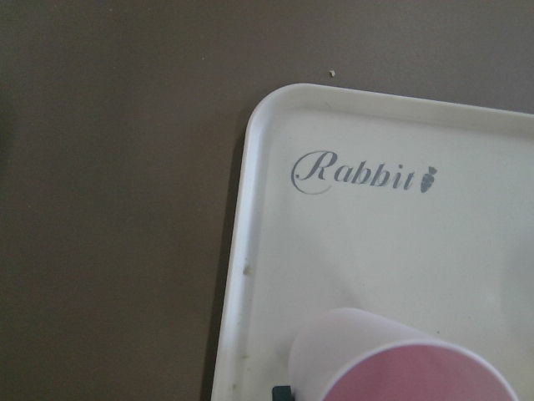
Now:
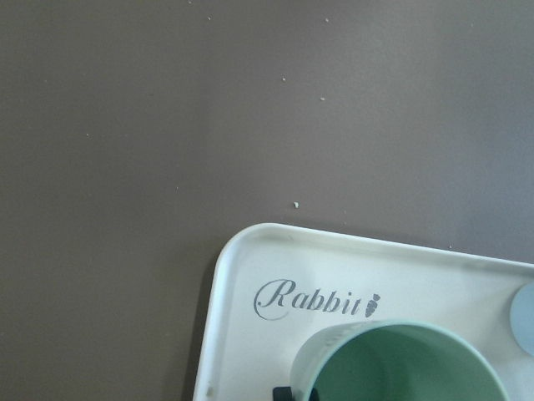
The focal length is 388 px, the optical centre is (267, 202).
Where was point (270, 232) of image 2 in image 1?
[305, 99]
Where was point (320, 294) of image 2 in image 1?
[367, 167]
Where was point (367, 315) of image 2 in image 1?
[423, 190]
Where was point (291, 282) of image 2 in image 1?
[332, 154]
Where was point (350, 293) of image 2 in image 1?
[400, 166]
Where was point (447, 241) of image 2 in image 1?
[513, 109]
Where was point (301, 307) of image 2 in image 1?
[345, 180]
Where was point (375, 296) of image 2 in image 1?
[431, 169]
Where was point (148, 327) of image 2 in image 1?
[177, 201]
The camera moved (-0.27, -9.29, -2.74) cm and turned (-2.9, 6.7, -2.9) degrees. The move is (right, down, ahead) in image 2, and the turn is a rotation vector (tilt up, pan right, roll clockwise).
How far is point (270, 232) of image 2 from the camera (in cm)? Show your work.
Same point in image 1: (305, 99)
Lens distortion: small
Without the rotation = (305, 99) rotated by (2.9, -6.7, 2.9) degrees = (265, 79)
Shift in y = 79 - 232 = -153 px
Pixels from centre = 79 - 202 = -123 px
Depth = (focal length * move down - pixels from centre * move ahead) / shift = (388 * (-9.29) - (-123) * (-2.74)) / (-153) = (-3604.52 - 337.02) / (-153) = -3941.54 / (-153) = 25.8 cm
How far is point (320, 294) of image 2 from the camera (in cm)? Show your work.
Same point in image 1: (367, 167)
Lens distortion: small
Without the rotation = (367, 167) rotated by (2.9, -6.7, 2.9) degrees = (322, 152)
Shift in y = 152 - 294 = -142 px
Pixels from centre = 152 - 202 = -50 px
Depth = (focal length * move down - pixels from centre * move ahead) / shift = (388 * (-9.29) - (-50) * (-2.74)) / (-142) = (-3604.52 - 137) / (-142) = -3741.52 / (-142) = 26.3 cm
